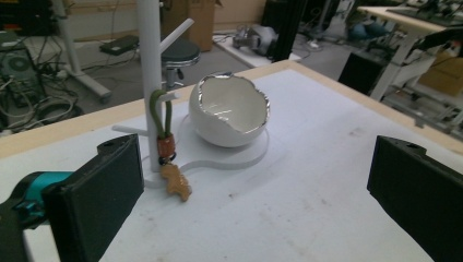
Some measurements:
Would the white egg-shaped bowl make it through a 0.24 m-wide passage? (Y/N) Y.
